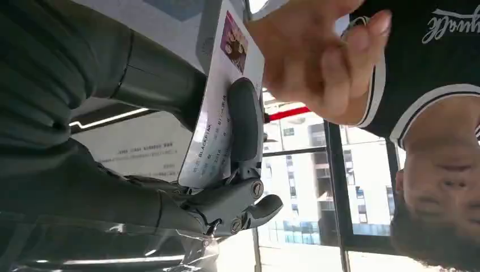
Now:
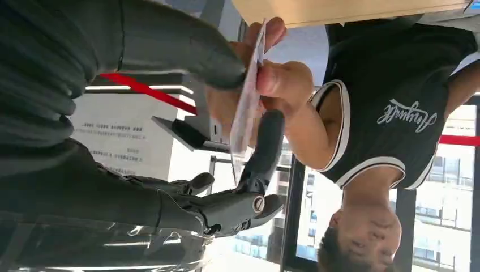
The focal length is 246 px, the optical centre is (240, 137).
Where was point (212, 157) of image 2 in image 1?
hidden
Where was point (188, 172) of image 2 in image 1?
hidden
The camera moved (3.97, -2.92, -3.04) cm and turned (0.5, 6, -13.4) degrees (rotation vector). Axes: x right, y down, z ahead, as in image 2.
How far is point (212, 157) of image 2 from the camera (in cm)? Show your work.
Same point in image 1: hidden, so can't triangulate
Depth by eye: about 382.3 cm
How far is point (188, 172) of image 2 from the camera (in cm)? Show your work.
Same point in image 1: hidden, so can't triangulate
Depth by eye: about 320.5 cm
